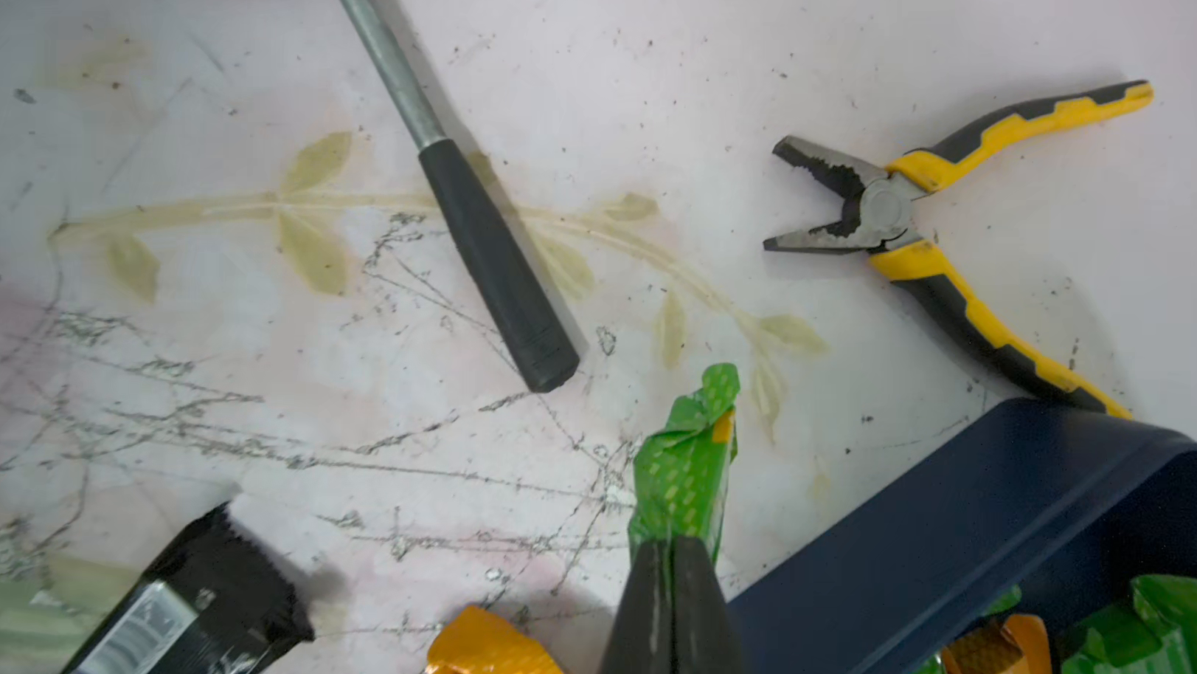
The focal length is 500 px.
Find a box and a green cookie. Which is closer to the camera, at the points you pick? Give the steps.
Box: pixel (962, 524), depth ≈ 15.6 cm
Green cookie: pixel (684, 464), depth ≈ 11.5 cm
Depths: 11.5 < 15.6
Closer: green cookie
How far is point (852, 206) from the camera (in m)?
0.18
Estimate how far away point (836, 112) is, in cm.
19.4
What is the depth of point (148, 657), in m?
0.13
